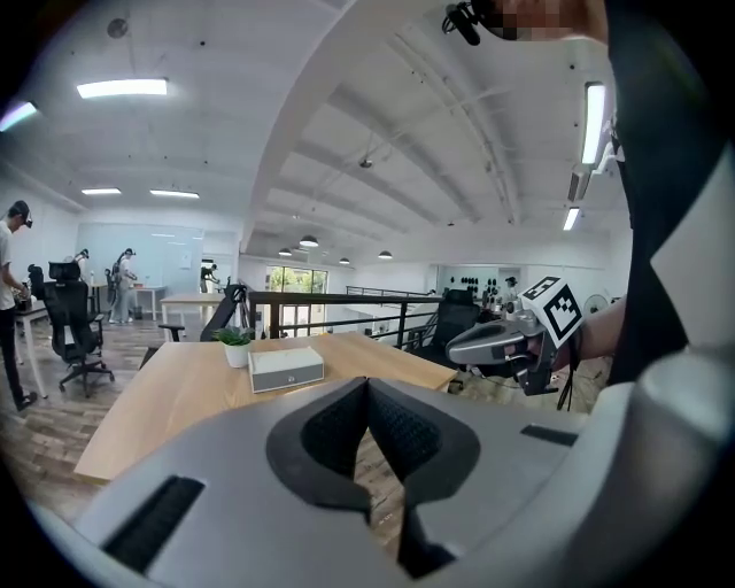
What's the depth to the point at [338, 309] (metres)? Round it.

6.53

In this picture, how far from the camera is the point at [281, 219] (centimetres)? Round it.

552

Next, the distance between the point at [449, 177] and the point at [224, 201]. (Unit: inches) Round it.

235

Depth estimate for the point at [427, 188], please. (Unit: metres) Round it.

3.87

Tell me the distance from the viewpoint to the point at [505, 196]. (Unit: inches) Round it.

119

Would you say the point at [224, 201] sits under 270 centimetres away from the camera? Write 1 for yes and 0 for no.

0

